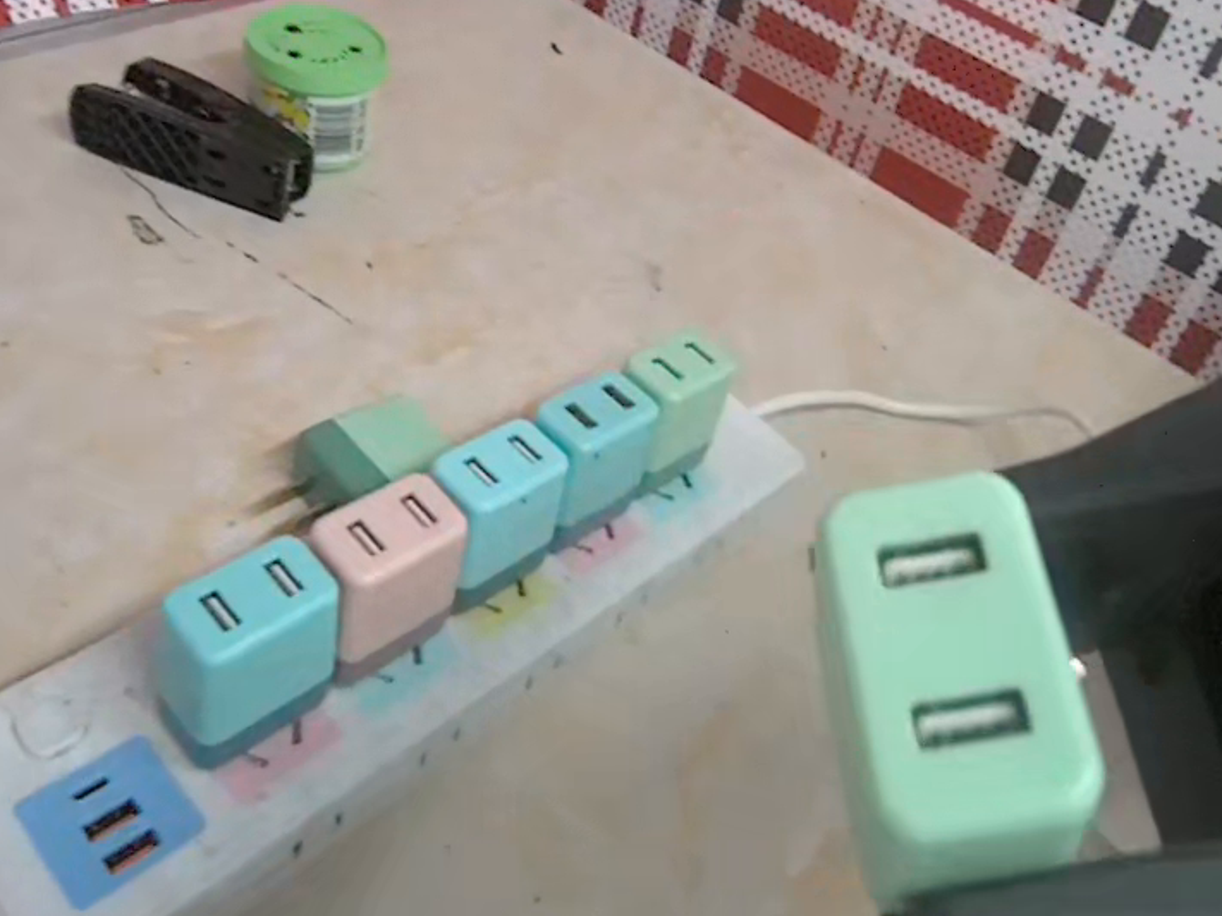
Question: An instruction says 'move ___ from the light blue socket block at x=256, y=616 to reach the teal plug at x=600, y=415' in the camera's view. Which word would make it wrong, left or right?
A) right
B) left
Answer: B

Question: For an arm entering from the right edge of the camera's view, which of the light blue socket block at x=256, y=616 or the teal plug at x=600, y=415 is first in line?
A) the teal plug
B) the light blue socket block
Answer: A

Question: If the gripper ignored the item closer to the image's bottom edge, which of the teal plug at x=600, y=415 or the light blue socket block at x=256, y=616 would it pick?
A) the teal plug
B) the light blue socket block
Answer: A

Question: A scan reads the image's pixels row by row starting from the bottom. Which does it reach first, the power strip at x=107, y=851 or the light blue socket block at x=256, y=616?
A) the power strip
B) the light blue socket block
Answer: A

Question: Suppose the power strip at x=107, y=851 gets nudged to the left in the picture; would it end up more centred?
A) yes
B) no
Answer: B

